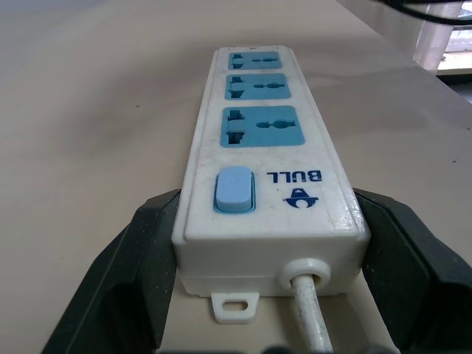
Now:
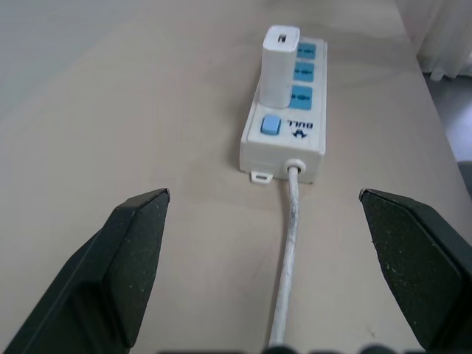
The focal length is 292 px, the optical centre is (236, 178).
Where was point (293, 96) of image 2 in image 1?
[266, 126]
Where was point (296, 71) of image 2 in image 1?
[260, 86]
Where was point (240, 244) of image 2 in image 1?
out of view
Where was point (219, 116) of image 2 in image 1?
[143, 184]
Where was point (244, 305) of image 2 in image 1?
out of view
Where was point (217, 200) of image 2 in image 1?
out of view
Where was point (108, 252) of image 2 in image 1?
on the gripper
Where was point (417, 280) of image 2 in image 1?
on the gripper
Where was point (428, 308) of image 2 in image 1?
on the gripper
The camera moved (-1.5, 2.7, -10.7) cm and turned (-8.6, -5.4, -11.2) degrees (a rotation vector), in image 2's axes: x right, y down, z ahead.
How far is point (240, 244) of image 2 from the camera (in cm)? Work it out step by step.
In image 1: out of view, so can't triangulate
Depth ≈ 17.5 cm
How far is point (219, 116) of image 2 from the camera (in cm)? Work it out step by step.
In image 1: (143, 184)
Lens distortion: small
Without the rotation = (143, 184) rotated by (8.6, 5.4, 11.2) degrees = (176, 125)
Shift in x = 176 - 219 = -43 px
Pixels from centre = 176 - 236 = -60 px
Depth = (focal length · move right - pixels from centre · move ahead) / shift = (292 · (-1.5) - (-60) · (-10.7)) / (-43) = (-438 - 642) / (-43) = -1080 / (-43) = 25.1 cm
